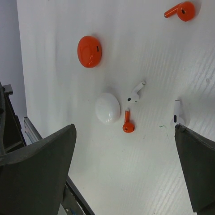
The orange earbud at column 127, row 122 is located 10.0 cm from the end effector's fingertips.
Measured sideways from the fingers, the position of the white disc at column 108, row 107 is 2.5 cm to the left.
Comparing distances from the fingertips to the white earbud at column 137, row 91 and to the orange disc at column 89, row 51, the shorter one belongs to the white earbud.
